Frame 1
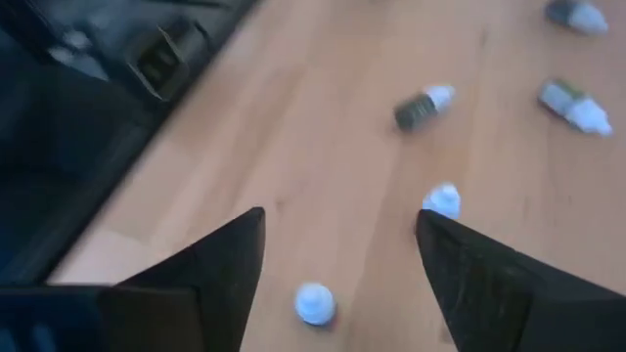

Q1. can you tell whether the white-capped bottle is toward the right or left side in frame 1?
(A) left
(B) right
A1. B

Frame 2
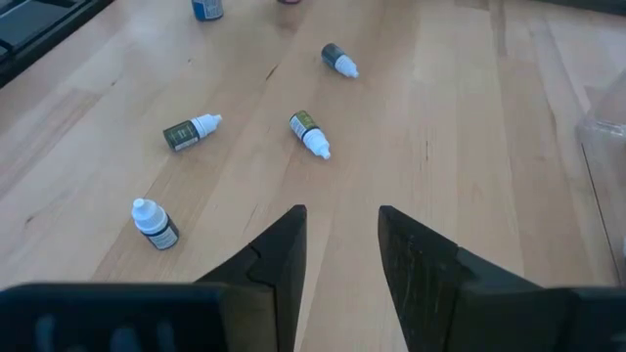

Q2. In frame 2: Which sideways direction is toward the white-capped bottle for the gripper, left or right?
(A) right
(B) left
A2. B

